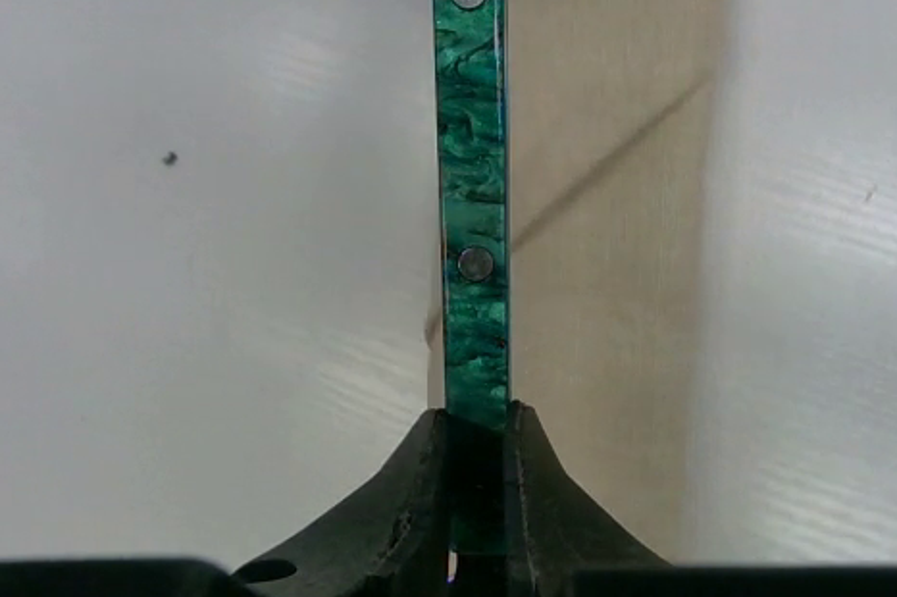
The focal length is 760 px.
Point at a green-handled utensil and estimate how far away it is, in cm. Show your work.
Position in the image: (470, 110)
Edges: (446, 349), (509, 349)
Size in the image = 509 - 446 = 63 px
Real size ≈ 1.2 cm
Distance from the camera = focal length × real size / size in the image = 760 × 1.2 / 63 = 14.5 cm
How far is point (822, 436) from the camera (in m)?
0.249
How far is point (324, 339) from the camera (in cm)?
27.9
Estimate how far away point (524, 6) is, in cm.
24.8
